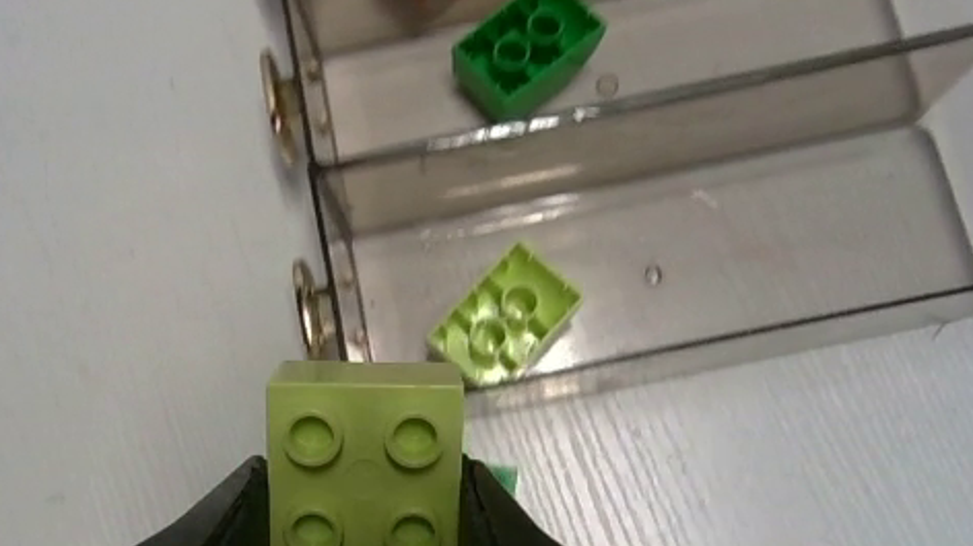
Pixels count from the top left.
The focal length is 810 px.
Edge to edge, the green brick at <518, 58> spans 3.7 centimetres.
Between the green brick at <518, 58> and the yellow-green lego at <363, 433>, the greater distance from the camera belongs to the green brick.
At its longest, the green brick at <518, 58> measures roughly 5.3 centimetres.
The Euclidean distance from the green brick at <518, 58> to the yellow-green lego at <363, 433> measures 21.9 centimetres.
